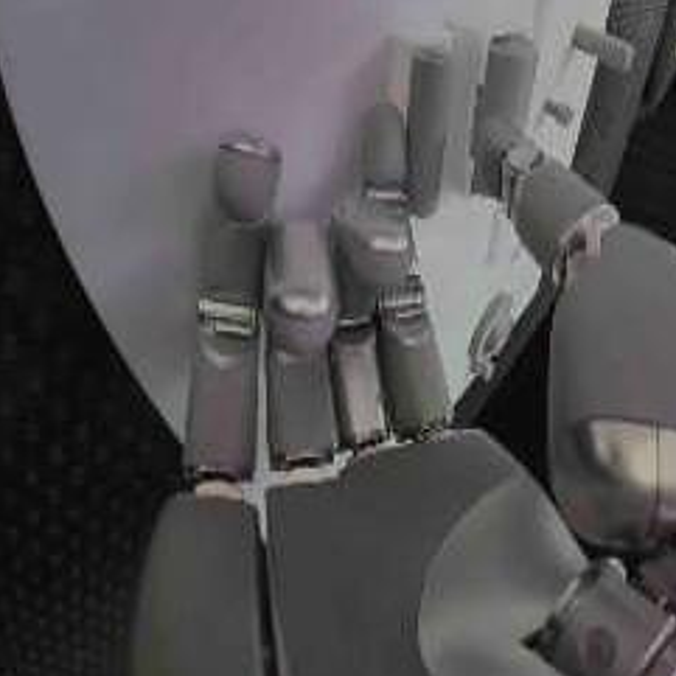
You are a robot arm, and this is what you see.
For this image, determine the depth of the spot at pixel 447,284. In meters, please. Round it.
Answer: Approx. 0.24 meters.
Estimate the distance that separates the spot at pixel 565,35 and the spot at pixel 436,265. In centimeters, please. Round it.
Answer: Approx. 16 centimeters.
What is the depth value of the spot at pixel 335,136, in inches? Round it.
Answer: Approx. 5 inches.
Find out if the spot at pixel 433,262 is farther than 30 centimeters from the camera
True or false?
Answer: False.
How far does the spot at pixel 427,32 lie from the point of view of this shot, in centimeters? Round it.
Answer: Approx. 12 centimeters.
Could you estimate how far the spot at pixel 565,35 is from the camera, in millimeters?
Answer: Approx. 181 millimeters.
